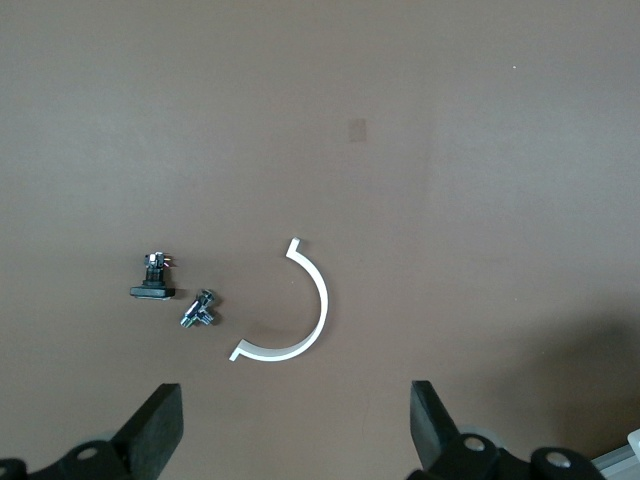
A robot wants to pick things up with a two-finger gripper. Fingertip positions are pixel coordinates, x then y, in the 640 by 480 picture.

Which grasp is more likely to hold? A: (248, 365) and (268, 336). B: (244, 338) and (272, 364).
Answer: A

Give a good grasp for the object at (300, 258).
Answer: [[307, 324], [326, 335]]

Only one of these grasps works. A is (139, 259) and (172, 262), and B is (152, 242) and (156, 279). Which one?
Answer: A

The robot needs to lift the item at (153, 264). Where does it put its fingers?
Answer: [[128, 278], [179, 274]]

